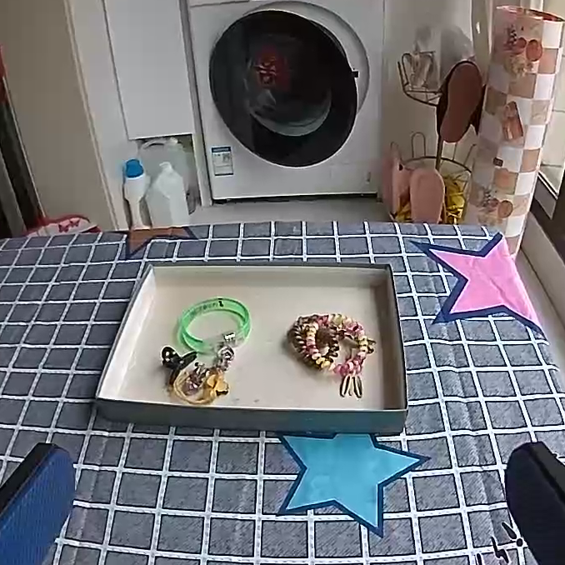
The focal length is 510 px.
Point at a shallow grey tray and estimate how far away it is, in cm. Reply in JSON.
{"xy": [252, 419], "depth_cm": 45.2}
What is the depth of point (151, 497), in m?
0.414
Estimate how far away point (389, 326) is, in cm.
55.5
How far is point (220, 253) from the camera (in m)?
0.674
